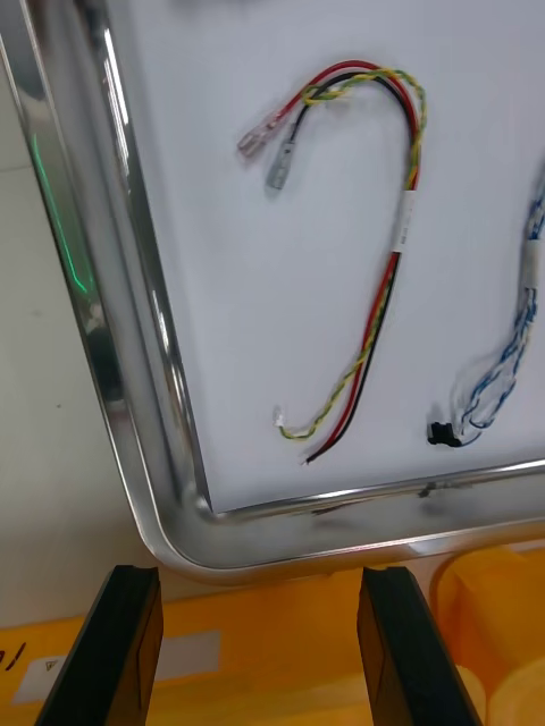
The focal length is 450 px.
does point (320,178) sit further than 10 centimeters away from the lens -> Yes
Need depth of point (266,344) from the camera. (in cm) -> Approximately 18.9 centimeters
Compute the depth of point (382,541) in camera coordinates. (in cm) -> Approximately 19.3 centimeters
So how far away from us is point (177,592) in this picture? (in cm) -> Approximately 23.2 centimeters
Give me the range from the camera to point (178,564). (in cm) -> Approximately 18.8 centimeters
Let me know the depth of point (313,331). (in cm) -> Approximately 18.9 centimeters
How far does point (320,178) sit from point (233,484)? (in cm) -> Approximately 13.8 centimeters
